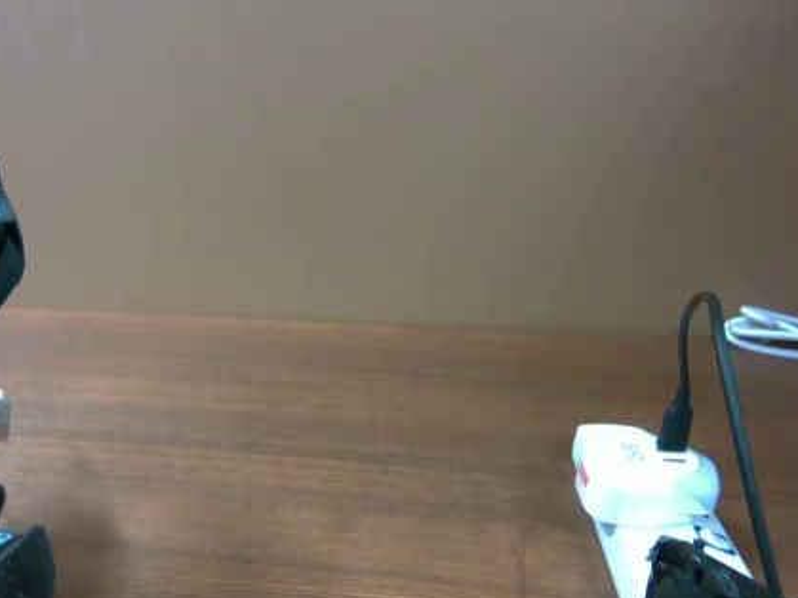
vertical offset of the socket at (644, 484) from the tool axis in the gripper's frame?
Down by 13.2 centimeters

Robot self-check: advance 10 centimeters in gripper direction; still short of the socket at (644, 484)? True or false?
True

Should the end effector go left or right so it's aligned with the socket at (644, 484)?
Right!

